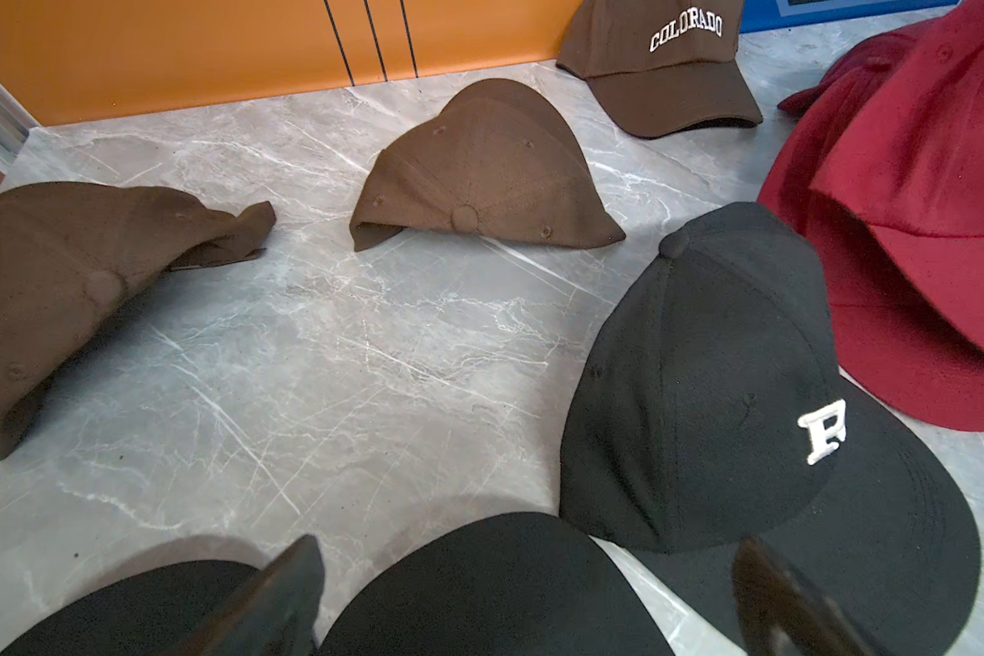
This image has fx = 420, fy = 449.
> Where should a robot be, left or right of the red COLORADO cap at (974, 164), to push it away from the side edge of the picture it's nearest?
right
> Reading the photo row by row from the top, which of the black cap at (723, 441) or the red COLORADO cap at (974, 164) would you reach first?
the red COLORADO cap
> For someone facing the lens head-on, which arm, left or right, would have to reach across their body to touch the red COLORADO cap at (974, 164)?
right
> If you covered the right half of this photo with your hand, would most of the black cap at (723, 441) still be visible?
no
